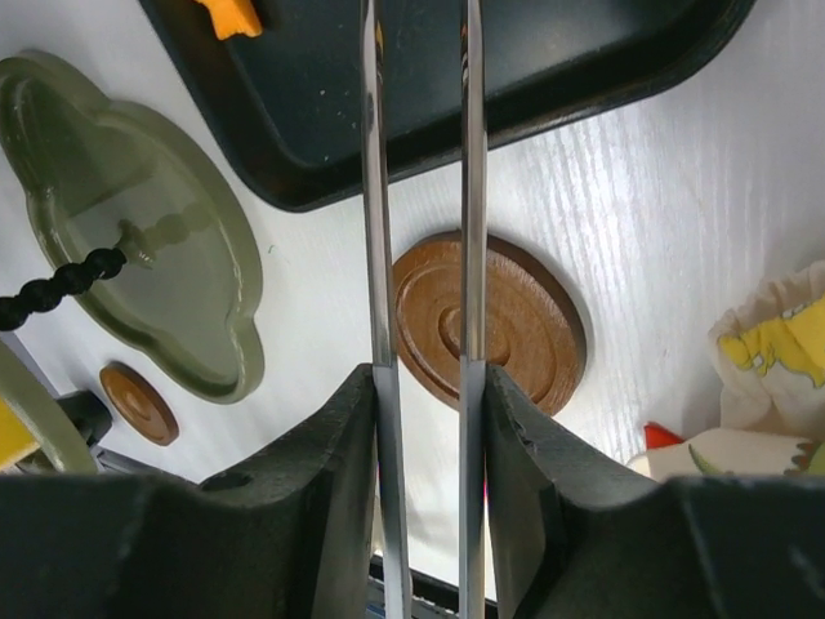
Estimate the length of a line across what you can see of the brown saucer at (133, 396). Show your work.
True size ≈ 10.8 cm
Opposite edges: (103, 368), (174, 439)
Size in the image = √((174 − 103)² + (439 − 368)²) = 100 px
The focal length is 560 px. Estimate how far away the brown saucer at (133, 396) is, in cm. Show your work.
Distance from the camera = focal length × true size ÷ size in the image = 560 × 10.8 ÷ 100 = 60.5 cm
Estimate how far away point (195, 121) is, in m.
0.318
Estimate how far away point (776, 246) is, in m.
0.190
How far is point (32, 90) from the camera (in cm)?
37.7
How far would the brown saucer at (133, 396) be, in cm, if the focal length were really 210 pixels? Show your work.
Distance from the camera = focal length × true size ÷ size in the image = 210 × 10.8 ÷ 100 = 22.7 cm
